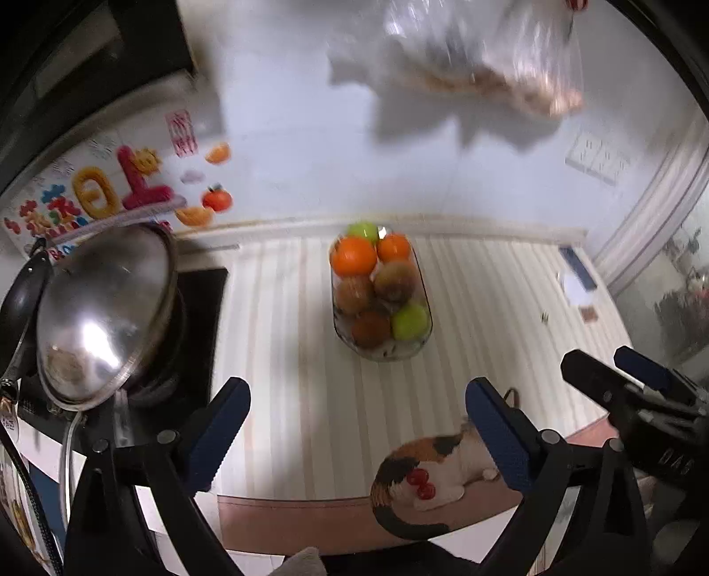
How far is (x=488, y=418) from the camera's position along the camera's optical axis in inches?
3.36

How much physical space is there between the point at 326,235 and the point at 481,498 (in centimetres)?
55.5

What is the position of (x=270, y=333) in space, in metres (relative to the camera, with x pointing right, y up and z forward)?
(-0.140, -0.054, 0.424)

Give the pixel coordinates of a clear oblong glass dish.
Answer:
(421,350)

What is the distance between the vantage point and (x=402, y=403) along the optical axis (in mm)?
378

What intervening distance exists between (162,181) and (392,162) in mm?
417

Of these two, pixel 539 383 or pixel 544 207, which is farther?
pixel 544 207

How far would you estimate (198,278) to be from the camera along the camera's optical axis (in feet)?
1.52

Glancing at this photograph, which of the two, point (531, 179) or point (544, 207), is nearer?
point (531, 179)

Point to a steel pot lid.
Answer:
(102, 310)

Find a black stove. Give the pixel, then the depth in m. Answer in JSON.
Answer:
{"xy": [202, 319], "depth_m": 0.421}

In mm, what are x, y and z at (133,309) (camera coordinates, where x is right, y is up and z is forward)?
(-279, -11, 255)

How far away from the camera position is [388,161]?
0.42 metres

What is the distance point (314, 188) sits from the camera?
1.490ft

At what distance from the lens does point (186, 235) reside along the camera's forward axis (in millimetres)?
478

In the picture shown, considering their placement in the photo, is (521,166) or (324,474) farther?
(521,166)

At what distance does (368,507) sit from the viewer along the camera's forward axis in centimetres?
29.1

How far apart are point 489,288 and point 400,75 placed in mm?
424

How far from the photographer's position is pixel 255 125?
12.87 inches

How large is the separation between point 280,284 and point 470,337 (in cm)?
35.2
